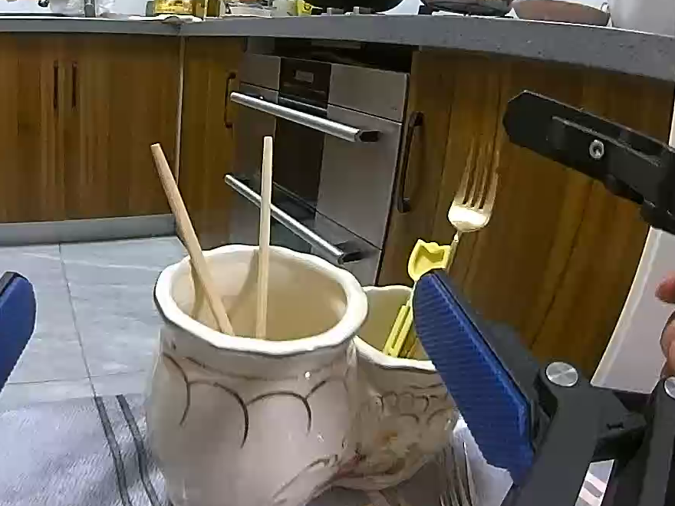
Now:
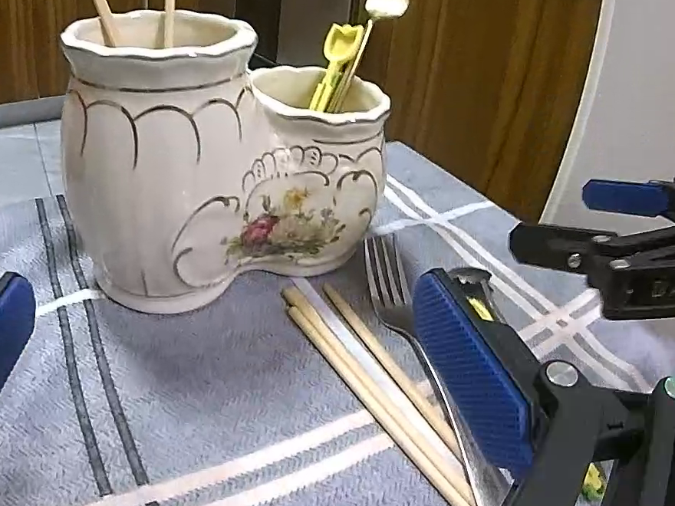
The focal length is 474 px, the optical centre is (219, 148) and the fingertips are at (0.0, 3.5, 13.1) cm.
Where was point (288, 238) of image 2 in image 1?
[372, 468]
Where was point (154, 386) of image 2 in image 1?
out of view
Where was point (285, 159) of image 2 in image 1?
[380, 406]
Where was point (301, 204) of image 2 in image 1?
[390, 442]
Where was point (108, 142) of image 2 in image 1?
[215, 420]
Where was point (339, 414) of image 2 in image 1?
out of view
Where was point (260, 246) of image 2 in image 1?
[344, 476]
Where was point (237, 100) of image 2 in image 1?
[346, 371]
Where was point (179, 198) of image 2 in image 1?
[284, 467]
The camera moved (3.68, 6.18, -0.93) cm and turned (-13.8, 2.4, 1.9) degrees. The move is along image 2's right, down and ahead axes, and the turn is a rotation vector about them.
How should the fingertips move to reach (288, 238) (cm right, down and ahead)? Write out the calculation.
In image 1: (372, 468)
Lens distortion: too large to triangulate
Depth ≈ 23.0 cm
Right of the camera = (x - centre x) * depth / focal length = (288 - 219) * 23.0 / 474 = 3.3 cm
Down from the camera = (y - centre y) * depth / focal length = (238 - 148) * 23.0 / 474 = 4.4 cm
From the fingertips = (right, down, depth) - fingertips = (3.3, 4.4, 23.0) - (0.0, 3.5, 13.1) = (3.3, 0.9, 9.9) cm
Would closing now pinch that exact spot? no
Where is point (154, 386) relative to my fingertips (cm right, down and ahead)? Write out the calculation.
In image 1: out of view, so can't triangulate
Depth ≈ 18.3 cm
Right of the camera ≈ -2.8 cm
Down from the camera ≈ 10.2 cm
From the fingertips = (right, down, depth) - fingertips = (-2.8, 10.2, 18.3) - (0.0, 3.5, 13.1) = (-2.8, 6.7, 5.2) cm
Would closing now pinch that exact spot? no
